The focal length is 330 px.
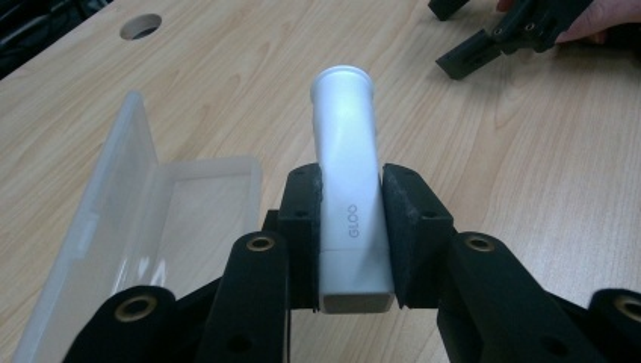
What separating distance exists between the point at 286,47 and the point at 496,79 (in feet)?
0.609

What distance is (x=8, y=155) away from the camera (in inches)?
11.22

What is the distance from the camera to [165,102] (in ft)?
0.965

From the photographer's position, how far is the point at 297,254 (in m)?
0.076

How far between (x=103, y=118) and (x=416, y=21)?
0.990ft

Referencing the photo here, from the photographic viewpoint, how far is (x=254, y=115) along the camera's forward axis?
270 mm

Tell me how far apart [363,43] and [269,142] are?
135mm

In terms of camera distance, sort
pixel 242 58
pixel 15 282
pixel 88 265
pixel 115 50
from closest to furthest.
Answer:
pixel 88 265 < pixel 15 282 < pixel 242 58 < pixel 115 50

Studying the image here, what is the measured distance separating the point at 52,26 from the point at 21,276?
173.2 centimetres

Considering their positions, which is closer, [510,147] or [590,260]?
[590,260]

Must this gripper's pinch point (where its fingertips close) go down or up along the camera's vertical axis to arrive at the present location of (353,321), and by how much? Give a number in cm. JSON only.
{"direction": "down", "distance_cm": 6.9}

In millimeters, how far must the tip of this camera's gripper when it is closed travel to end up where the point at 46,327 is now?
114

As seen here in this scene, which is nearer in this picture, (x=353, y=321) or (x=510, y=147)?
(x=353, y=321)

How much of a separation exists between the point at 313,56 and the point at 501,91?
0.524 feet

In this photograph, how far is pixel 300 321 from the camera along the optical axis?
183 millimetres

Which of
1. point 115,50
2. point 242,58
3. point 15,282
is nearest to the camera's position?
point 15,282

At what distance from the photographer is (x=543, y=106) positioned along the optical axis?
0.236 m

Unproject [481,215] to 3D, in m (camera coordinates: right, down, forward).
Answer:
(0.099, 0.021, 0.200)

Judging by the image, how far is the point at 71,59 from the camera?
35.1 cm

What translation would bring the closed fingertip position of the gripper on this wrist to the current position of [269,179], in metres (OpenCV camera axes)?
(-0.046, -0.009, 0.122)

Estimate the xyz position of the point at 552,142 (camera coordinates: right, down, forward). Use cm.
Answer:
(15.7, -2.6, 22.0)

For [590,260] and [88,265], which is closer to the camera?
[88,265]

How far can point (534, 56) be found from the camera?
0.861 ft

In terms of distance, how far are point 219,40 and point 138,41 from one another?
9.6 cm

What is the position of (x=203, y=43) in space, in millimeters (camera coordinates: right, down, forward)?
(-120, -142, 335)

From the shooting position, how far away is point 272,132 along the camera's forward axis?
25.8 cm

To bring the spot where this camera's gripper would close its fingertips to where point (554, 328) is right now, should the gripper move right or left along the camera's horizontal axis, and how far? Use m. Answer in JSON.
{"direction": "right", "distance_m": 0.025}
